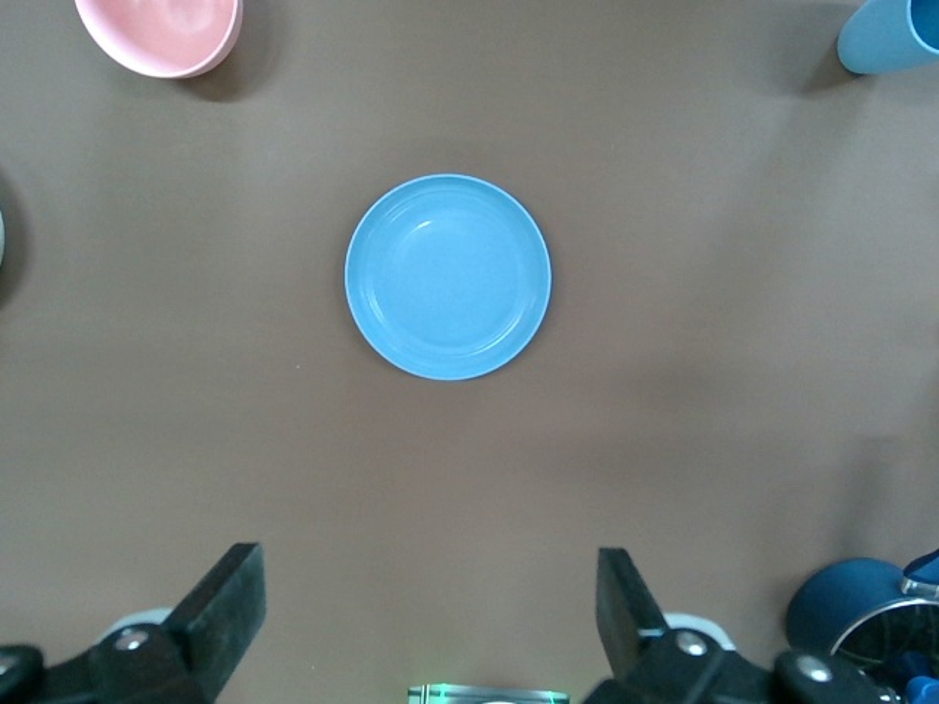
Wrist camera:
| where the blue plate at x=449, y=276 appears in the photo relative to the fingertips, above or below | above |
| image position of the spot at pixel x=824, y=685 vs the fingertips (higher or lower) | lower |
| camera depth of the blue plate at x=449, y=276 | 56.3 cm |
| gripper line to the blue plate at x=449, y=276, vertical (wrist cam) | 9.0 cm up |
